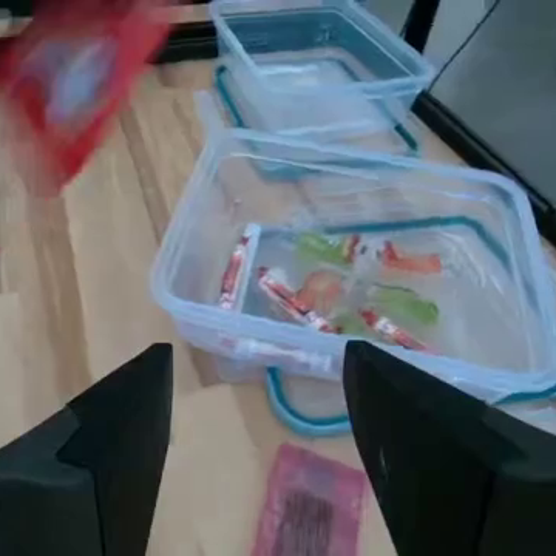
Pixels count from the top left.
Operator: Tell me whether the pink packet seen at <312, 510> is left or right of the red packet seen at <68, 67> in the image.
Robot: right
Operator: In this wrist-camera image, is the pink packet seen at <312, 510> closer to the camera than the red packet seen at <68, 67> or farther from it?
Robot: farther
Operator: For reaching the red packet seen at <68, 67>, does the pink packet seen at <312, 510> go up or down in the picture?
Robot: up
